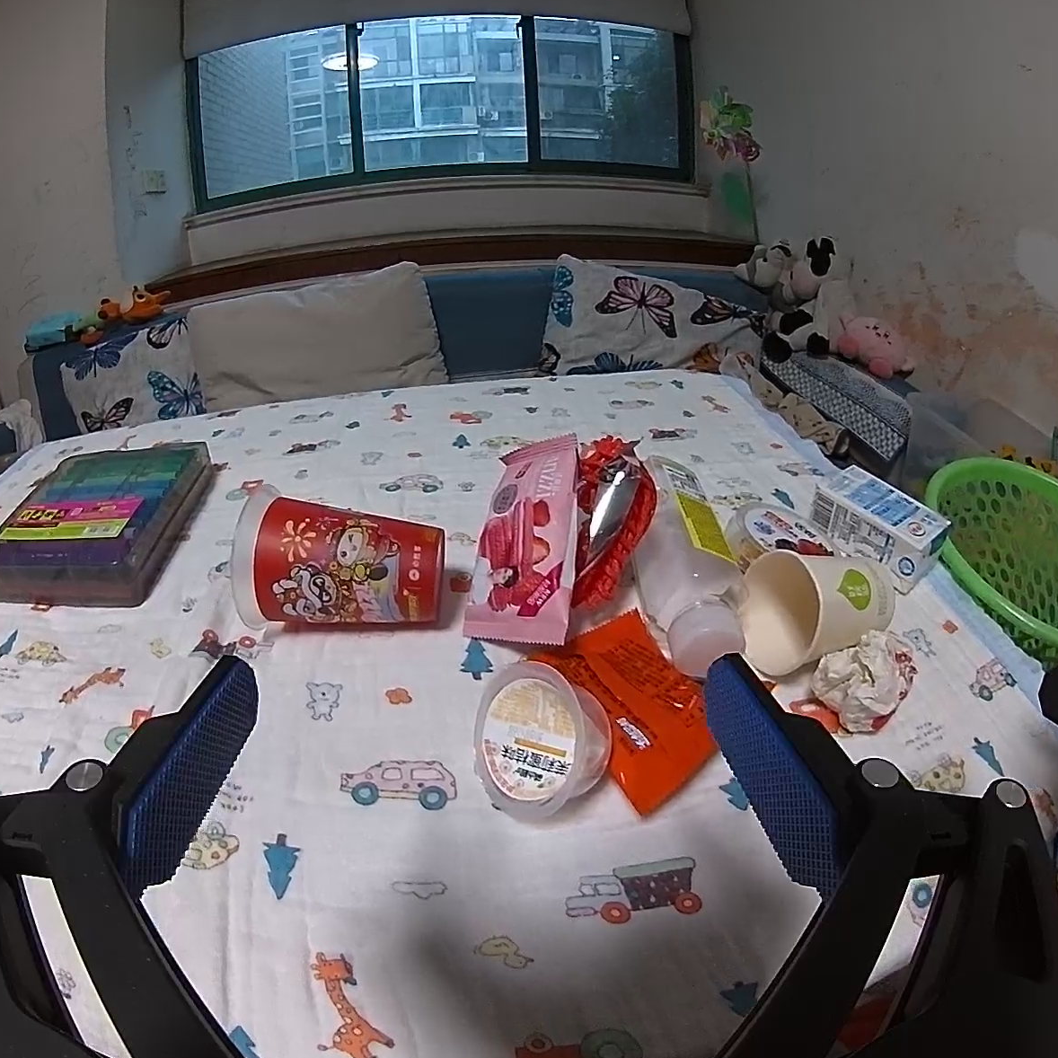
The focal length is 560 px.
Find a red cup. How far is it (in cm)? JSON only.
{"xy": [304, 559], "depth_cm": 29.5}
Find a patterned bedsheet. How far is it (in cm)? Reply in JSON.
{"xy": [464, 921], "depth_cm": 17.7}
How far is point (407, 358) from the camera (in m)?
1.257
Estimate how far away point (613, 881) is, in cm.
18.7
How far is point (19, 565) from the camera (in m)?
0.335
